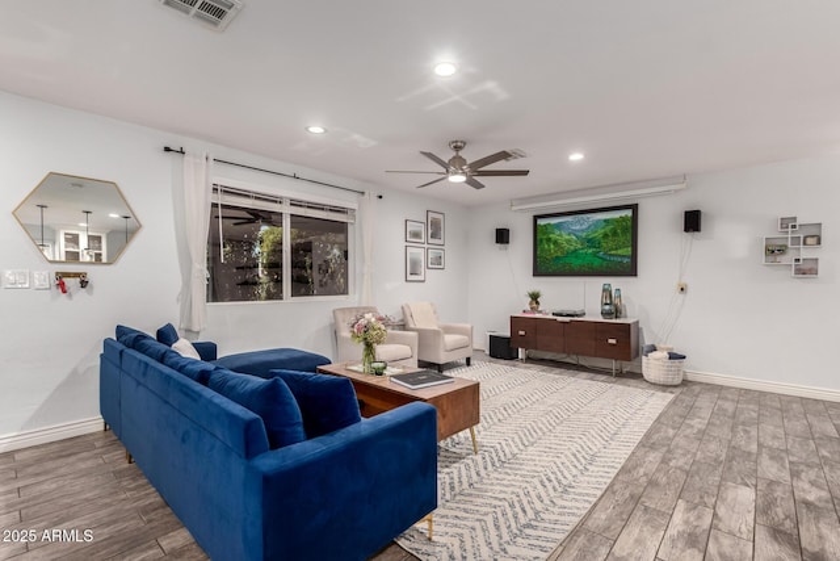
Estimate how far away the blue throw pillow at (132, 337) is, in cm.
290.9
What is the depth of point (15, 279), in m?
2.996
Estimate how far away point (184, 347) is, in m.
2.993
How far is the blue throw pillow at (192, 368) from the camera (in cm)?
195.1
